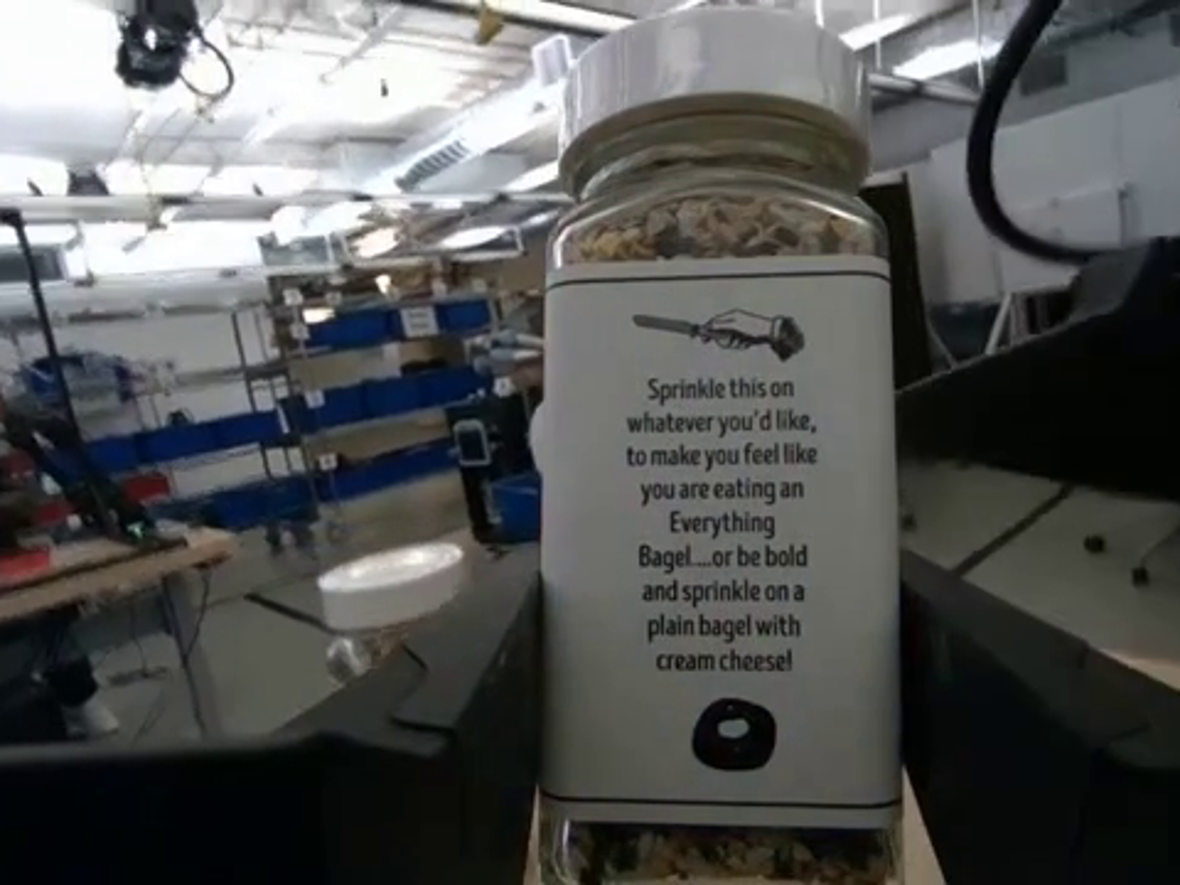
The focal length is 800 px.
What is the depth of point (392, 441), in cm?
397.4
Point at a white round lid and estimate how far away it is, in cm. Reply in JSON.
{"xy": [392, 586], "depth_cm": 23.0}
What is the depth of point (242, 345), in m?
4.132
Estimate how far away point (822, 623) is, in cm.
8.8
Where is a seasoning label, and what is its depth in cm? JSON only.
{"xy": [719, 453], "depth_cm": 9.0}
